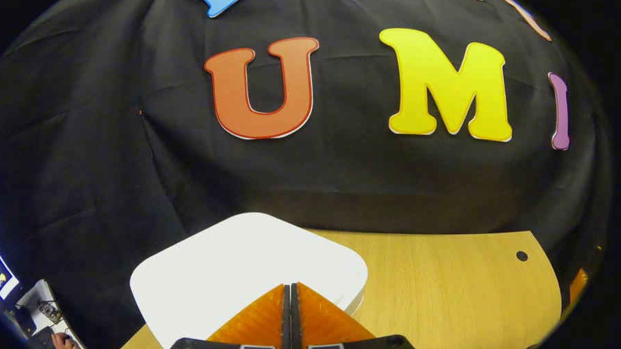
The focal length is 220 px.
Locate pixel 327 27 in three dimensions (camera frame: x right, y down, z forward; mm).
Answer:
(51, -410, 426)

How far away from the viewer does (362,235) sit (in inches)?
23.69

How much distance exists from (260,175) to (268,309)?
1.594 feet

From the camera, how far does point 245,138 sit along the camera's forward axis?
0.545m

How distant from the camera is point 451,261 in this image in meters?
0.444

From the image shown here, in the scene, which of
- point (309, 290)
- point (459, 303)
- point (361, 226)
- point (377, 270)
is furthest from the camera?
point (361, 226)

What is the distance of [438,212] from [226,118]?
63.0 centimetres

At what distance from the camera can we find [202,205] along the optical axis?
649mm

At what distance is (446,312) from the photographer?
0.302 meters

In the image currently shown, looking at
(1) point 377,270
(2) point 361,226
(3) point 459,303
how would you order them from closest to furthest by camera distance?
1. (3) point 459,303
2. (1) point 377,270
3. (2) point 361,226

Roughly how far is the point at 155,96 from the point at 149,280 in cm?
68.0

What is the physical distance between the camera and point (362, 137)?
19.11 inches

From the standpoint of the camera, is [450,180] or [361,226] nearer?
[450,180]

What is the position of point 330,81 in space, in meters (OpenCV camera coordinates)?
(0.049, -0.243, 0.465)

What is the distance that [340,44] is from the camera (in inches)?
17.05

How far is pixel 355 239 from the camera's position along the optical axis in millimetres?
588

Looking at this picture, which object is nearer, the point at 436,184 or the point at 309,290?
the point at 309,290

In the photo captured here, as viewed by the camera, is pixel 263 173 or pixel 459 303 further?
pixel 263 173

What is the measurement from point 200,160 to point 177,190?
17.7 cm

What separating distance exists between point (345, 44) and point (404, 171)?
368mm

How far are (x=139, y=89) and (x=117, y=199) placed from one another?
431 millimetres

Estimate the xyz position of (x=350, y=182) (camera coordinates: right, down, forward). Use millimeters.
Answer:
(96, 22, 522)

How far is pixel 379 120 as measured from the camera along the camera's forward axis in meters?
0.465
